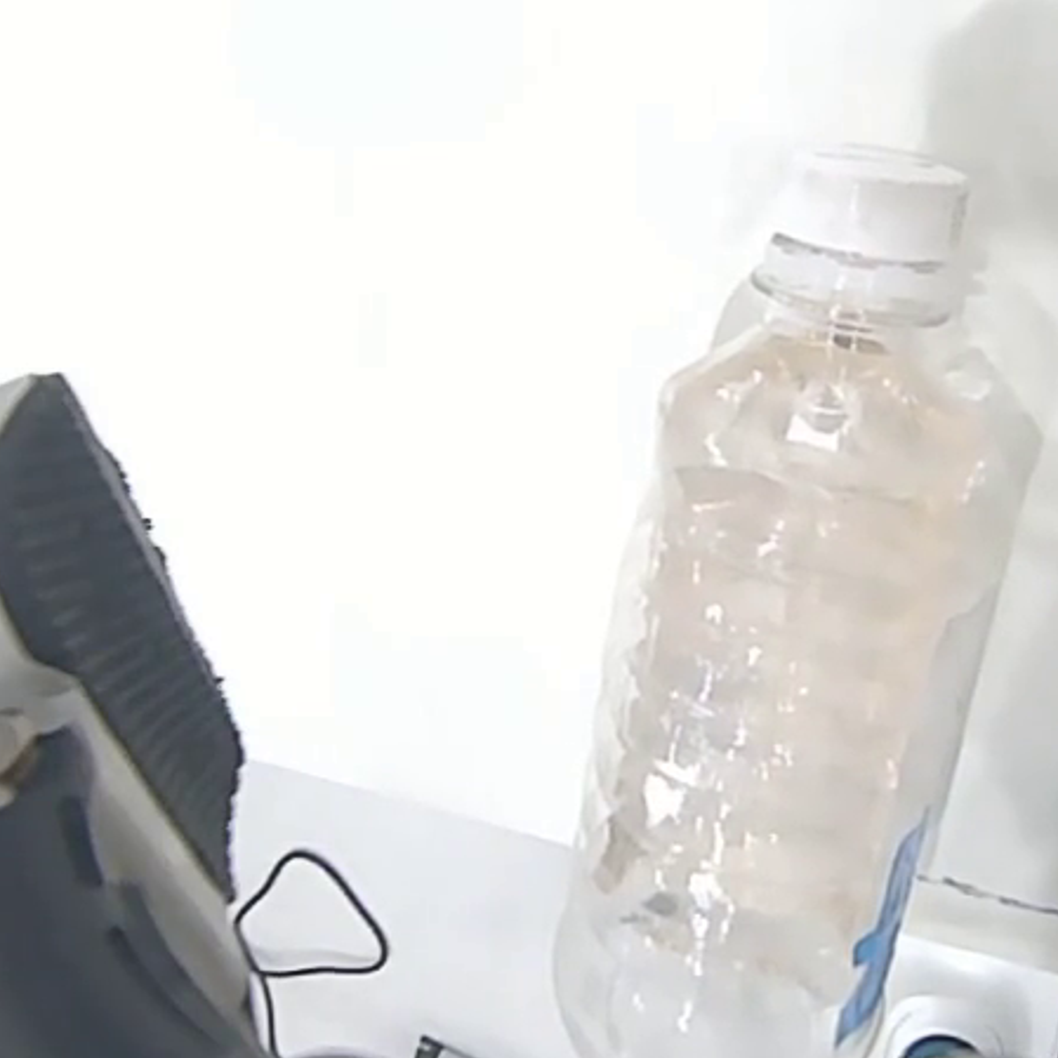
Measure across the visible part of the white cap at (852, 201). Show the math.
Actual span ≈ 2.6 cm
Edges: (785, 190), (961, 219)
Span in pixels = √((961 − 785)² + (219 − 190)²) = 178 px
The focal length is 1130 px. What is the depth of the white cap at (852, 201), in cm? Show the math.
Distance = focal length × actual span ÷ span in pixels = 1130 × 2.6 ÷ 178 = 16.5 cm
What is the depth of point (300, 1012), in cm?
122.7
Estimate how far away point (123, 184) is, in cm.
23.9
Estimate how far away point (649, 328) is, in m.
0.222
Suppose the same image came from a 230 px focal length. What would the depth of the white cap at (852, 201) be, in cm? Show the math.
Distance = focal length × actual span ÷ span in pixels = 230 × 2.6 ÷ 178 = 3.4 cm
